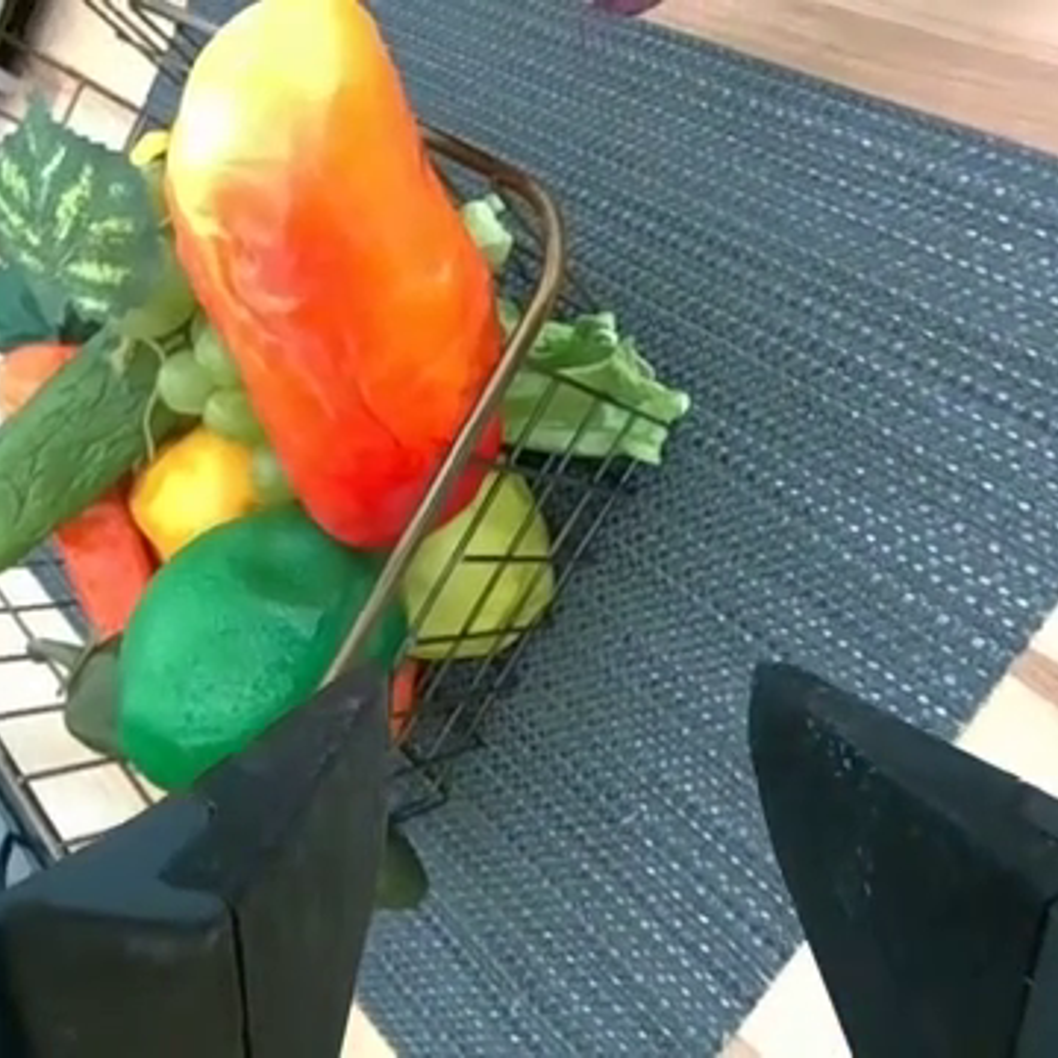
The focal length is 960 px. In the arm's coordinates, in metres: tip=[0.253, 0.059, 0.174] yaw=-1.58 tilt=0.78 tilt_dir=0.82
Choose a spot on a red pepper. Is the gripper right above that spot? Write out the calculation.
Red pepper: at (327, 248)
Where the gripper would land: (930, 682)
Gap right in the image ≈ -0.071 m
Gap up in the image ≈ 0.082 m
Image right, in the arm's axes = (cos(yaw), sin(yaw)) = (cos(-1.58), sin(-1.58)) = (-0.009, -1.000)
Image up, in the arm's axes = (-sin(yaw), cos(yaw)) = (1.000, -0.009)
Move = gap right × image right + gap up × image up = -0.071 × (-0.009, -1.000) + 0.082 × (1.000, -0.009) = (0.083, 0.070) m
Goal = tip + move = (0.253, 0.059) + (0.083, 0.070) = (0.336, 0.129) m
Distance to move = √(0.083² + 0.070²) = 0.109 m
Lined up (within 0.02 m)? 0.109 ≥ 0.02, so no
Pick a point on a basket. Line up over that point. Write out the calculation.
Basket: at (72, 792)
Where the gripper would land: (930, 682)
Gap right in the image ≈ -0.401 m
Gap up in the image ≈ -0.060 m
Image right, in the arm's axes = (cos(yaw), sin(yaw)) = (cos(-1.58), sin(-1.58)) = (-0.009, -1.000)
Image up, in the arm's axes = (-sin(yaw), cos(yaw)) = (1.000, -0.009)
Move = gap right × image right + gap up × image up = -0.401 × (-0.009, -1.000) + (-0.060) × (1.000, -0.009) = (-0.056, 0.402) m
Goal = tip + move = (0.253, 0.059) + (-0.056, 0.402) = (0.197, 0.461) m
Distance to move = √((-0.056)² + 0.402²) = 0.406 m
Lined up to begin with (within 0.02 m)? 0.406 ≥ 0.02, so no
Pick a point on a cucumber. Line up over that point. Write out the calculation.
Cucumber: at (66, 445)
Where the gripper would land: (930, 682)
Gap right in the image ≈ -0.196 m
Gap up in the image ≈ 0.065 m
Image right, in the arm's axes = (cos(yaw), sin(yaw)) = (cos(-1.58), sin(-1.58)) = (-0.009, -1.000)
Image up, in the arm's axes = (-sin(yaw), cos(yaw)) = (1.000, -0.009)
Move = gap right × image right + gap up × image up = -0.196 × (-0.009, -1.000) + 0.065 × (1.000, -0.009) = (0.067, 0.195) m
Goal = tip + move = (0.253, 0.059) + (0.067, 0.195) = (0.320, 0.254) m
Distance to move = √(0.067² + 0.195²) = 0.206 m
Lined up to begin with (within 0.02 m)? 0.206 ≥ 0.02, so no
